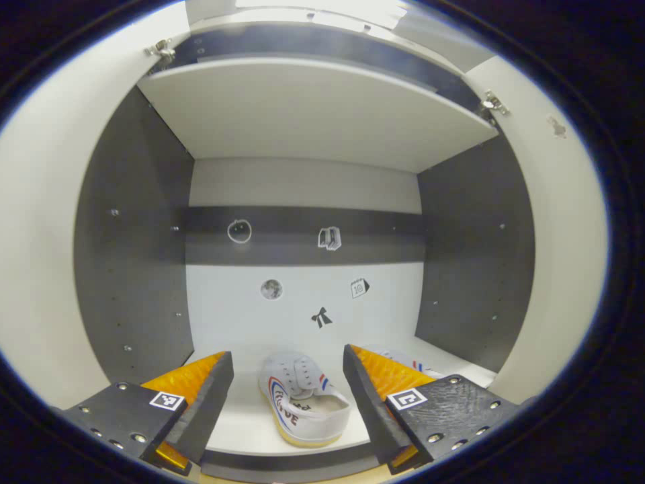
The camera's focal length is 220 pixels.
Say which is nearer to the lens: the point at column 319, row 130 or the point at column 438, row 210.
The point at column 319, row 130.
Say which is nearer to the lens: the point at column 248, row 341 or the point at column 391, row 242.
The point at column 248, row 341.
What is the distance between the camera and the point at column 279, row 271?
Its depth is about 40.8 cm.
What's the camera depth reading for the point at column 385, row 325?
I'd say 46.8 cm.
